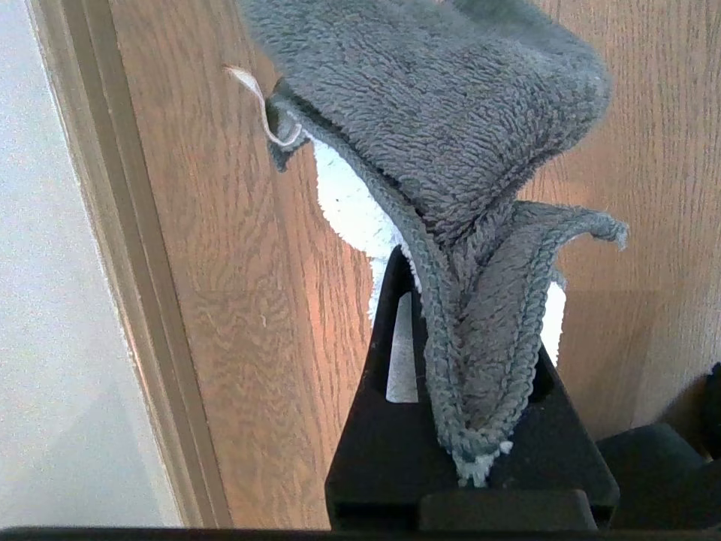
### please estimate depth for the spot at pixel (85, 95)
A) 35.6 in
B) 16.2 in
B

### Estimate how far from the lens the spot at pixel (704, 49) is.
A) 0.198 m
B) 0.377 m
B

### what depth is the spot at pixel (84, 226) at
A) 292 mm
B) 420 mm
B

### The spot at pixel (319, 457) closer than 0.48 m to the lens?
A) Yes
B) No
B

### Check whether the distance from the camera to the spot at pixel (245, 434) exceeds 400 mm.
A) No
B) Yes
B

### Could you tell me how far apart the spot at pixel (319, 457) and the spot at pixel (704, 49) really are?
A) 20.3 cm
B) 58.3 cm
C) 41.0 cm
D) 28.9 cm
B

